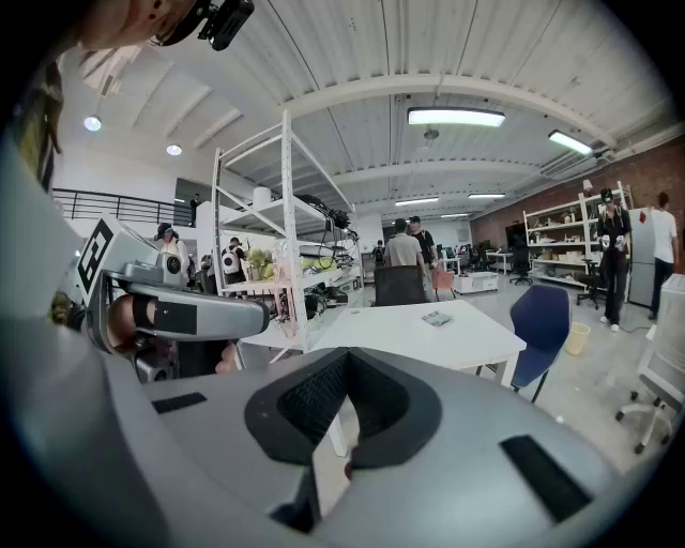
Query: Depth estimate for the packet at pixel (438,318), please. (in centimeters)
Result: 72 centimeters
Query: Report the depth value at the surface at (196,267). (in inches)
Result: 194 inches
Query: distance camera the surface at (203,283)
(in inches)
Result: 156 inches
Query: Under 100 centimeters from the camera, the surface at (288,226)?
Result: Yes
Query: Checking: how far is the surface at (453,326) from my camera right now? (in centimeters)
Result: 63 centimeters
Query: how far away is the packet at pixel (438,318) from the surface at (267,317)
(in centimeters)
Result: 83 centimeters
